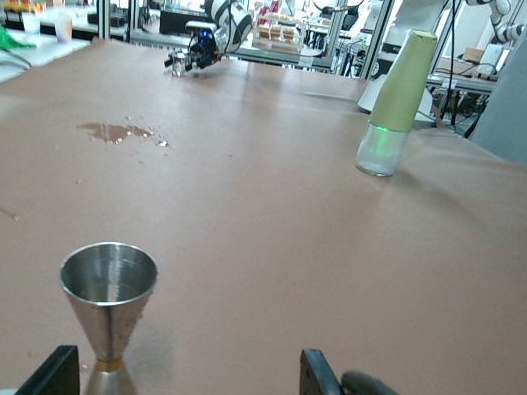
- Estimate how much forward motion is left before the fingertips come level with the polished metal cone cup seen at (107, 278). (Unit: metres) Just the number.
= 0.051
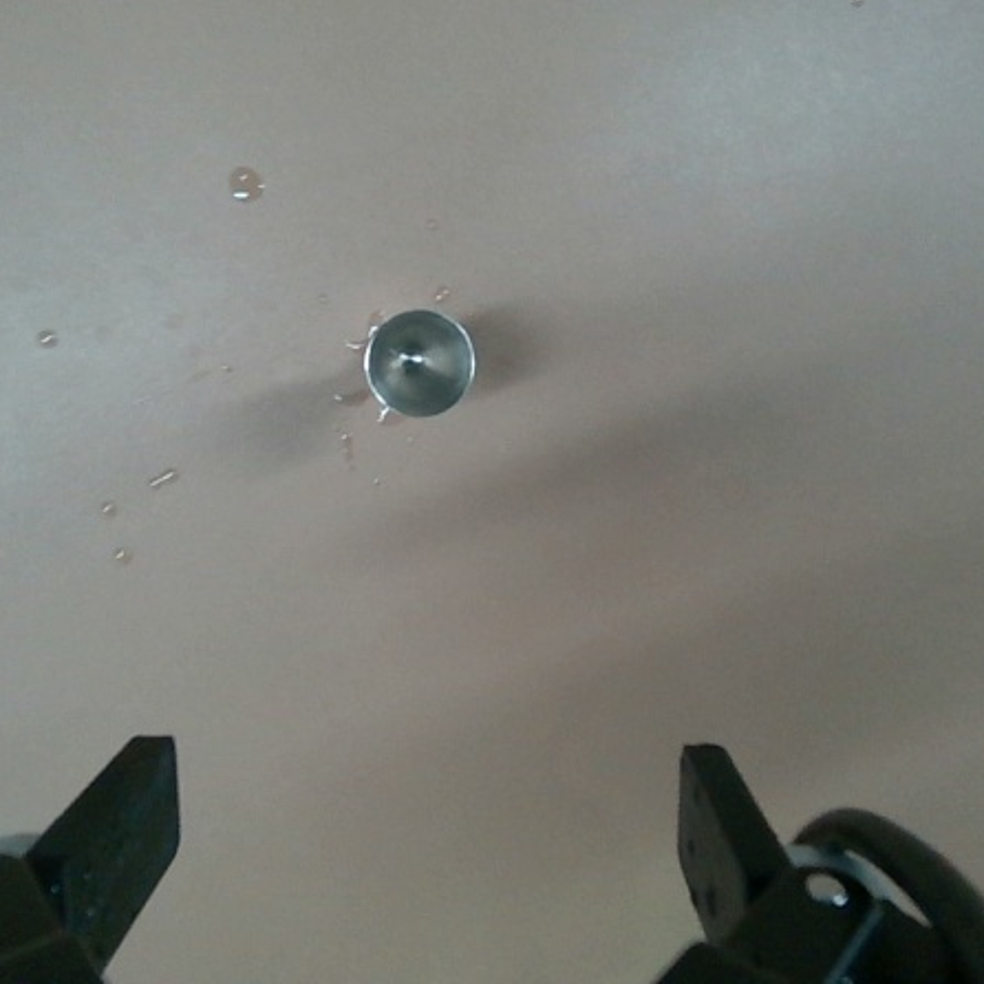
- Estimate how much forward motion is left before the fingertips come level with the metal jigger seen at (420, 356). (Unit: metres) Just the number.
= 0.224
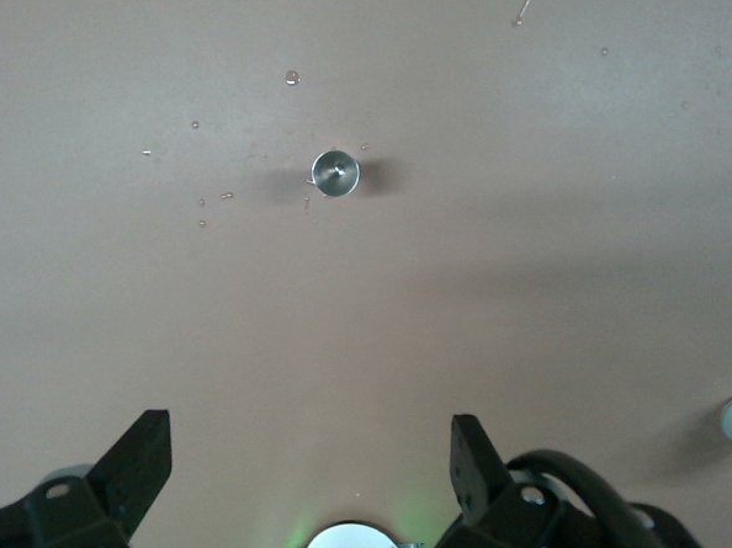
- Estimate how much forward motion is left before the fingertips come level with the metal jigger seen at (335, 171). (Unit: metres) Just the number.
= 0.351
